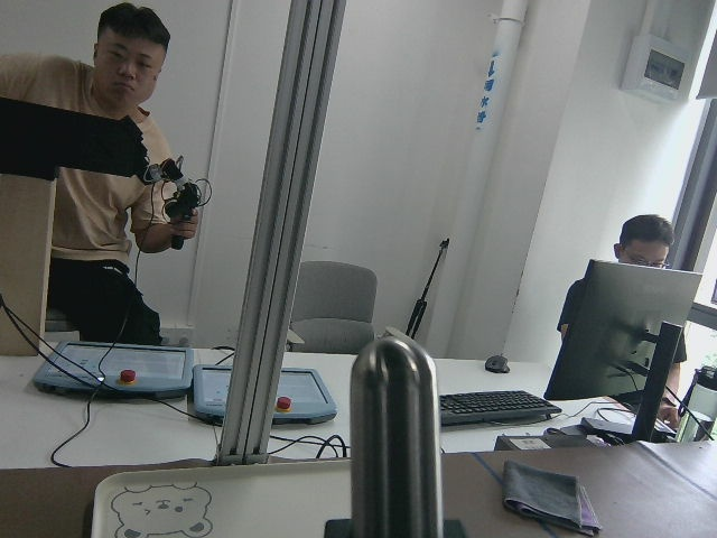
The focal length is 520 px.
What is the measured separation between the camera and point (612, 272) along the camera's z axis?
110.4 centimetres

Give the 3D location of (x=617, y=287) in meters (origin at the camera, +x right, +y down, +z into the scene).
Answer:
(0.563, 0.034, 1.133)

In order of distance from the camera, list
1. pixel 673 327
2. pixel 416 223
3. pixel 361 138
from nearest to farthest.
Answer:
pixel 673 327
pixel 361 138
pixel 416 223

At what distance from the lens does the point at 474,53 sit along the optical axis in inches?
112.96

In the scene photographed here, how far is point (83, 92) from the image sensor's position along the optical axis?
1551mm

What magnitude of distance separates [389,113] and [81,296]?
6.005 ft

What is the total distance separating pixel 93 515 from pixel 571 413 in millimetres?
1253

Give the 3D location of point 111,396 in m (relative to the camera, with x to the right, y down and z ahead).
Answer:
(-0.505, 0.253, 1.062)

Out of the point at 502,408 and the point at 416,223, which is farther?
the point at 416,223

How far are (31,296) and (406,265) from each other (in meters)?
2.13

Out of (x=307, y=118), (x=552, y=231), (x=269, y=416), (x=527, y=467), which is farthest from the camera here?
(x=552, y=231)

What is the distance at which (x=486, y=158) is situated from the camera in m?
2.64

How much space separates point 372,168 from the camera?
2.81 m

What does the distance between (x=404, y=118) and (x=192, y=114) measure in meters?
1.10

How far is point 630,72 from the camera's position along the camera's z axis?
238.4 centimetres

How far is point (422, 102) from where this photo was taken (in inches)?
111.40

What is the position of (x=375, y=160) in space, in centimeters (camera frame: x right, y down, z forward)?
(9.0, -60.0, 280.9)

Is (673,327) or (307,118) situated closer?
(307,118)

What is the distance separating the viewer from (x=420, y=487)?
4.25 inches

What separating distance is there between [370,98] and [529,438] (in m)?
2.08

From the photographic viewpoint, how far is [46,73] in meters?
1.49

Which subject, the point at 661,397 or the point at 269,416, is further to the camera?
the point at 661,397

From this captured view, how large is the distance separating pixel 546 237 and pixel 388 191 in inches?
34.73
